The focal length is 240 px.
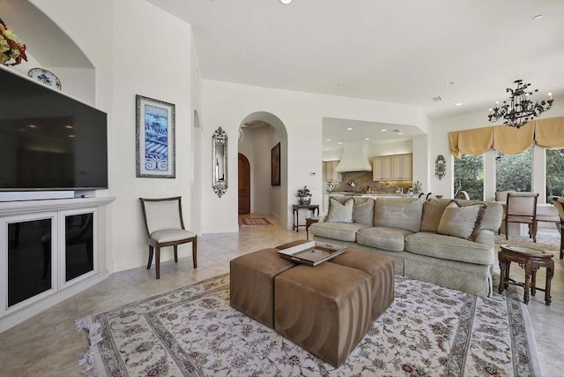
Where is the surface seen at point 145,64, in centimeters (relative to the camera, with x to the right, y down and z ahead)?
(-181, -164, 319)

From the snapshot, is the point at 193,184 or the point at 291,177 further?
the point at 291,177

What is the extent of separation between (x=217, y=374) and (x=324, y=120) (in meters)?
6.01

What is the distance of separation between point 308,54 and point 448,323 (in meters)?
4.28

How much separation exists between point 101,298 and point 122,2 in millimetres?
3443

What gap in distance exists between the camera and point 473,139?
725 centimetres

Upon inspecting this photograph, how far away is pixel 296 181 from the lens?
595 centimetres

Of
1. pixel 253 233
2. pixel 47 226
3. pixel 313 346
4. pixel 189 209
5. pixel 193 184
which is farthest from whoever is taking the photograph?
pixel 253 233

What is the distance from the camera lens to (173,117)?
11.3ft

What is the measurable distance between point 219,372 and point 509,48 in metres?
5.86

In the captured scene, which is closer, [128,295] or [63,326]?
[63,326]

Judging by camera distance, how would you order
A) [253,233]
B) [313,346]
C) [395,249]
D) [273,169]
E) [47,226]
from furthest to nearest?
[273,169] → [253,233] → [395,249] → [47,226] → [313,346]

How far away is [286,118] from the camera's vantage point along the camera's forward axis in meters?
5.86

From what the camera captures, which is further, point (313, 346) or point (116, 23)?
point (116, 23)

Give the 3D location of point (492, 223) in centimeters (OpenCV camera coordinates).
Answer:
(236, 40, 269)

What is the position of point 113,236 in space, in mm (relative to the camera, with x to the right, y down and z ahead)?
(-2085, 588, 2955)

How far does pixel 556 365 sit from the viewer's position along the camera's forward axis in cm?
142

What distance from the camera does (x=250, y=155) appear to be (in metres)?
8.81

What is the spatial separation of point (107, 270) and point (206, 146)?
304 cm

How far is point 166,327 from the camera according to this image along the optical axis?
181cm

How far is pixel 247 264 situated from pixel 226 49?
149 inches

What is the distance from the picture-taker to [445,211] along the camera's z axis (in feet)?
9.45

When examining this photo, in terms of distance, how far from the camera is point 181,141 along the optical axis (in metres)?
3.55
